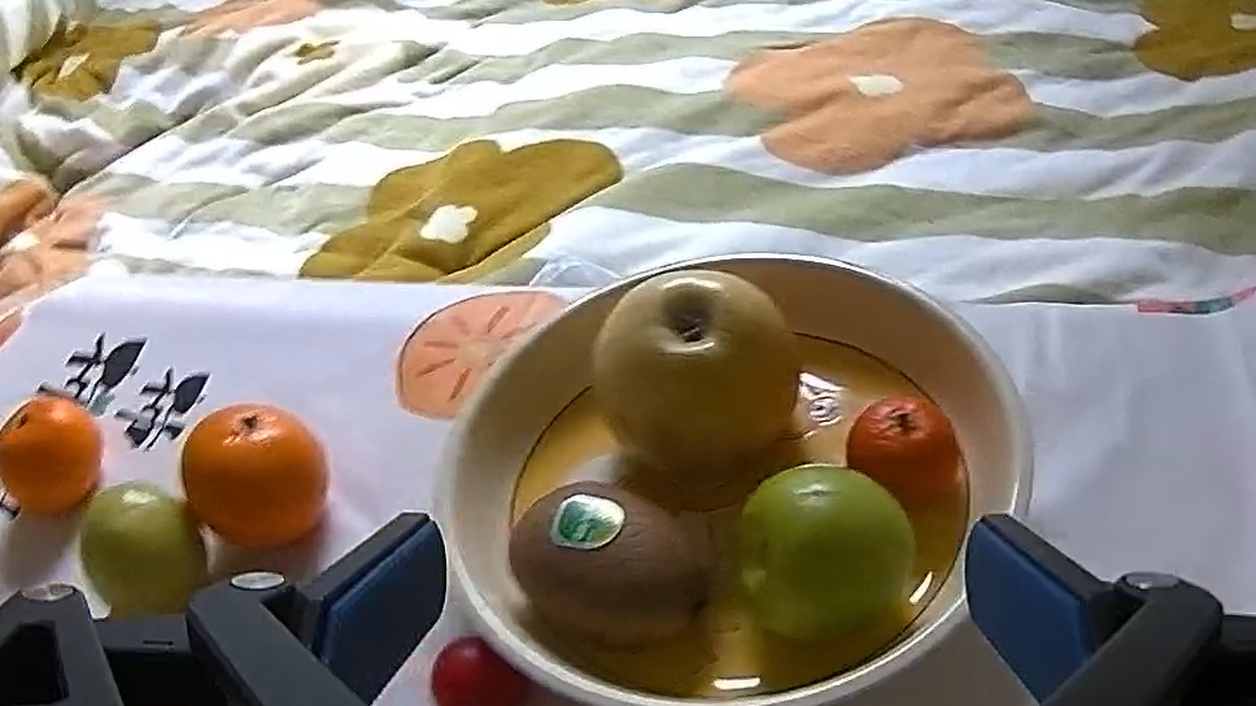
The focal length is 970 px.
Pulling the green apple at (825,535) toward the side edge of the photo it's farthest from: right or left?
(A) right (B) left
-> (B) left
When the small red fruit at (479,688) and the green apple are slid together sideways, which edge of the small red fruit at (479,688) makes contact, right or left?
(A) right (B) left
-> (A) right
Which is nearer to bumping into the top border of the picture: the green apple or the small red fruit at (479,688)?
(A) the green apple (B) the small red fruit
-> (A) the green apple
